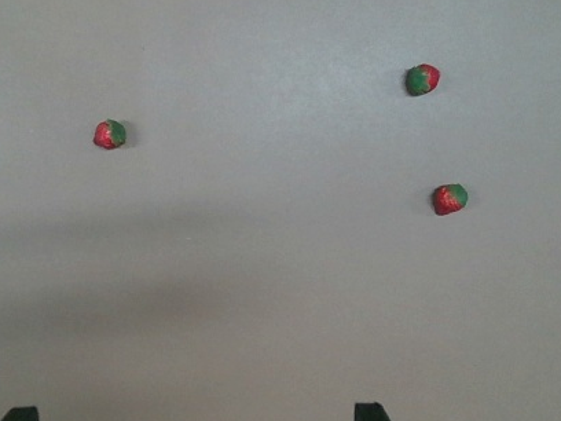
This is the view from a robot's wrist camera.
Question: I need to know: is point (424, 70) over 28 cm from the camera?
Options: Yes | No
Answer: Yes

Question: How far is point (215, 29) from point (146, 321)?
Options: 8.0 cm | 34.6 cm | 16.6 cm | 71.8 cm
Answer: 34.6 cm

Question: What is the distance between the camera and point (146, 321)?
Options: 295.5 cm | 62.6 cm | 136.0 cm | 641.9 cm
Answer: 62.6 cm

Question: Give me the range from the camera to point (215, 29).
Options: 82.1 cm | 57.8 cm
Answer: 57.8 cm

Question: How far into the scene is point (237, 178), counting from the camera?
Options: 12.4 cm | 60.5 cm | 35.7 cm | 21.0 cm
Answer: 60.5 cm

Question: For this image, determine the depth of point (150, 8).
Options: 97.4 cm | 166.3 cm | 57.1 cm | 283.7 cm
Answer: 57.1 cm

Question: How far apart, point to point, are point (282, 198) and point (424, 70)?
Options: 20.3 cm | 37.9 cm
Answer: 20.3 cm

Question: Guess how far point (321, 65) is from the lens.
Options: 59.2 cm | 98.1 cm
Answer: 59.2 cm

